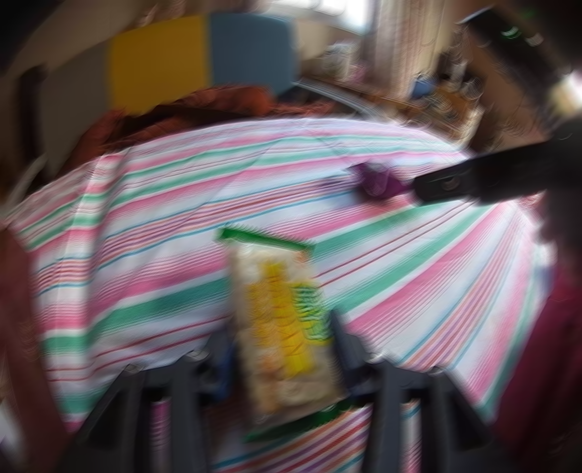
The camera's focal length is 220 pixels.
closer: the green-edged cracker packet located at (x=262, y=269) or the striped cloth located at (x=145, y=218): The green-edged cracker packet.
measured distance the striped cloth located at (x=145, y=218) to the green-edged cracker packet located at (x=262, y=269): 13.0 centimeters.
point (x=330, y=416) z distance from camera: 8.1 centimeters.
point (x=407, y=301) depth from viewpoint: 14.1 centimeters.
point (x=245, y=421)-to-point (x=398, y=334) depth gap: 3.8 centimeters.
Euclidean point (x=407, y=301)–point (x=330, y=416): 9.7 centimeters.
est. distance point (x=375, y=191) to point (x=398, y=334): 14.4 centimeters.
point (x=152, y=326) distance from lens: 11.1 centimeters.
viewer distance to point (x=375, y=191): 20.8 centimeters.
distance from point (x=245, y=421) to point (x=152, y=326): 7.5 centimeters.
